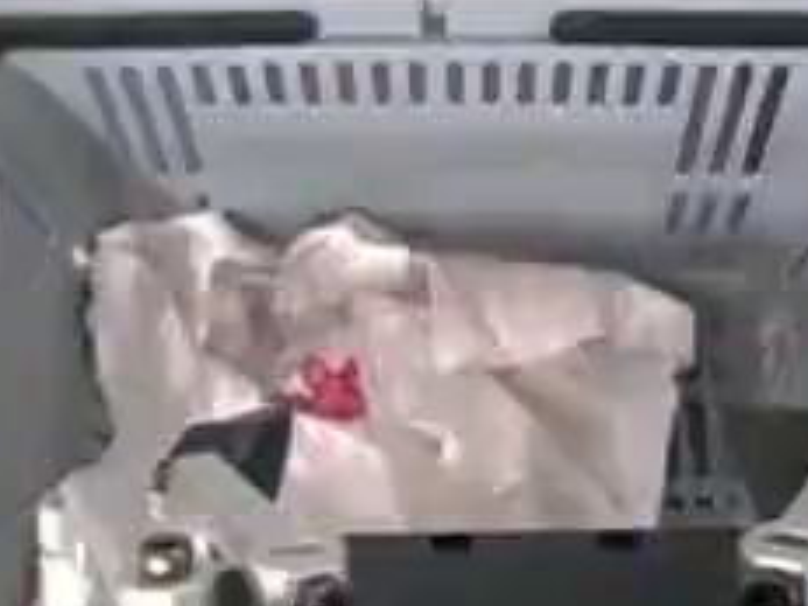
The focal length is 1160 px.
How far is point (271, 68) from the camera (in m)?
0.483
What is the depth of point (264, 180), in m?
0.549
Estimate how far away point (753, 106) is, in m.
0.504
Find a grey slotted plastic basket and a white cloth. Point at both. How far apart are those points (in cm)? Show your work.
Grey slotted plastic basket: at (718, 138), depth ~ 52.1 cm
White cloth: at (470, 373), depth ~ 54.8 cm
Offset across the image ~ 15.7 cm
Depth offset = 54.8 - 52.1 = 2.7 cm
Total distance = sqrt(offset across the image**2 + depth offset**2) = sqrt(15.7**2 + 2.7**2) = 15.9 cm
